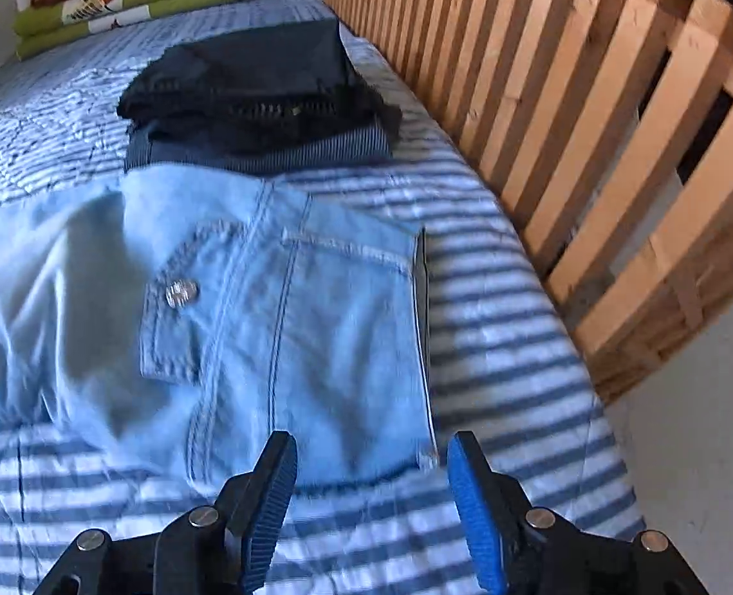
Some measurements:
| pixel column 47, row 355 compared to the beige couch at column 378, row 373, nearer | not found |
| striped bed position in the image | column 498, row 305 |
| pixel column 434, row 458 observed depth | 8.2 in |
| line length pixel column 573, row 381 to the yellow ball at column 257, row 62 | yellow ball not visible |
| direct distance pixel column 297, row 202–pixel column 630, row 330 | 10.7 in |
